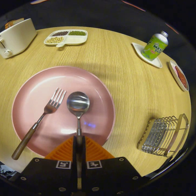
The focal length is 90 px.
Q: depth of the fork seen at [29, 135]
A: 11.1 cm.
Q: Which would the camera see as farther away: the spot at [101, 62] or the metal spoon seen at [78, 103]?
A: The spot at [101, 62].
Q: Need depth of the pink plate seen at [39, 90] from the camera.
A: 16.3 cm.
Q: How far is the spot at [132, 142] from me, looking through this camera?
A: 17.4 cm.
